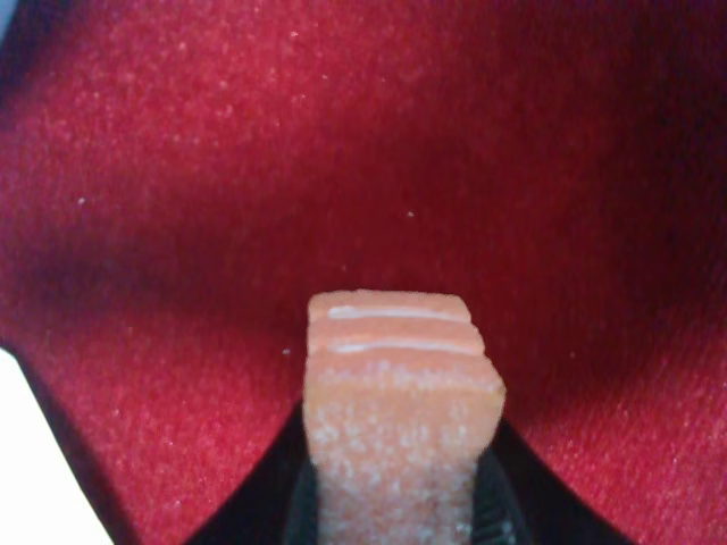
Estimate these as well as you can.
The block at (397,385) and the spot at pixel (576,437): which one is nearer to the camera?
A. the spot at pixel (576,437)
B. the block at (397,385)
B
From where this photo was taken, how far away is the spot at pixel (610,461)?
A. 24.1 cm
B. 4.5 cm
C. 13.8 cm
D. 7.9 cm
C
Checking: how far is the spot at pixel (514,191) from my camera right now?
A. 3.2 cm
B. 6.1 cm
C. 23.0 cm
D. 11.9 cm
D
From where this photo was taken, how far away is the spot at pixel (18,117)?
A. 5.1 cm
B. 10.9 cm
B
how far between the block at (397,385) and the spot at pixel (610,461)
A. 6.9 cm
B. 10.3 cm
A
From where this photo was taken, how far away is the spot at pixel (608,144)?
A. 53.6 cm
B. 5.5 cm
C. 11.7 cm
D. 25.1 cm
C
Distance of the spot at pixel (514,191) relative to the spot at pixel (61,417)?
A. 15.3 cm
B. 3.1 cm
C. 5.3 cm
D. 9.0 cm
D
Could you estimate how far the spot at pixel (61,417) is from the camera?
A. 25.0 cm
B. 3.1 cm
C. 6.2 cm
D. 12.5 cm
D
